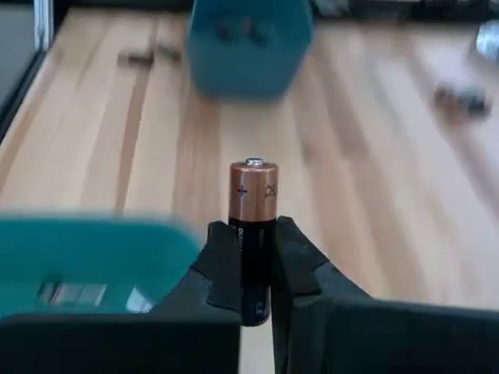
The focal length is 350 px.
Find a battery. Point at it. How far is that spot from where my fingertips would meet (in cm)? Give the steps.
Where the fingertips would meet: pixel (236, 239), depth ≈ 10.9 cm
Battery: pixel (253, 173), depth ≈ 9.0 cm
Ahead = object depth - fingertip depth = 9.0 - 10.9 = -1.9 cm
Right of the fingertips ≈ 0.3 cm
Down from the fingertips ≈ -2.0 cm
Total distance = √(ahead² + right² + down²) = √((-1.9)² + 0.3² + (-2.0)²) = 2.8 cm
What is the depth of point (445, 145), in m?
0.399
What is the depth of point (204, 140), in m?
0.386
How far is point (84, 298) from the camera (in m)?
0.263
